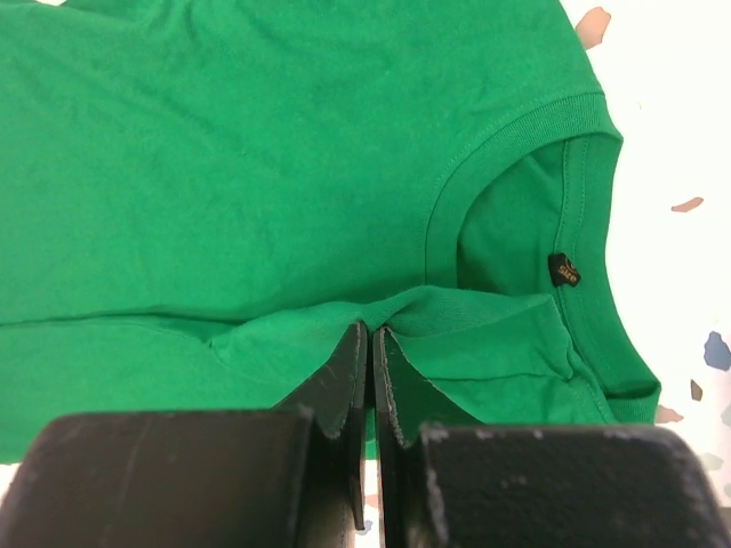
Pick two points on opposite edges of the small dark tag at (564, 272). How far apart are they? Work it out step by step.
Real span ≈ 1.5 cm
Edges: (564, 255), (564, 283)
Apparent span = 283 − 255 = 28 px
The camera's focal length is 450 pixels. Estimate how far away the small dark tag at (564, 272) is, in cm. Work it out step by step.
Depth = focal length × real span ÷ apparent span = 450 × 1.5 ÷ 28 = 24.1 cm
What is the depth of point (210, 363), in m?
0.294
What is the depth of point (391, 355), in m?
0.113
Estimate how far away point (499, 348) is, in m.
0.246
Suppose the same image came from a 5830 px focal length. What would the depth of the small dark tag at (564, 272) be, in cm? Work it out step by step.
Depth = focal length × real span ÷ apparent span = 5830 × 1.5 ÷ 28 = 312.3 cm
